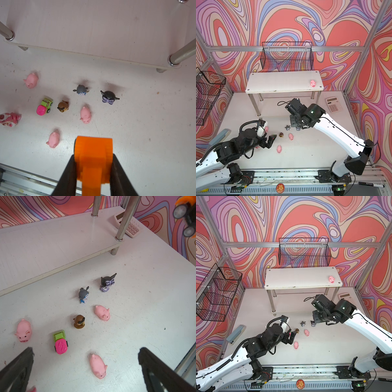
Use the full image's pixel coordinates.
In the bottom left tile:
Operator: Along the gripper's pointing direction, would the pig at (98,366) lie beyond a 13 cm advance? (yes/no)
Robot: No.
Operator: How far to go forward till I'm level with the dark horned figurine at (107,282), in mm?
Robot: 235 mm.
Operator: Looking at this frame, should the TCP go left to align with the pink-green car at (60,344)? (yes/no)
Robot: Yes.
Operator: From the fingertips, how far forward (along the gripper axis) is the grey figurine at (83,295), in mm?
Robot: 208 mm.
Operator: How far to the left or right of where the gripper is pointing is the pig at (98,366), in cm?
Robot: Right by 2.9 cm.
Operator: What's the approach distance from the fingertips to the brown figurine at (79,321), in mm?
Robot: 144 mm.
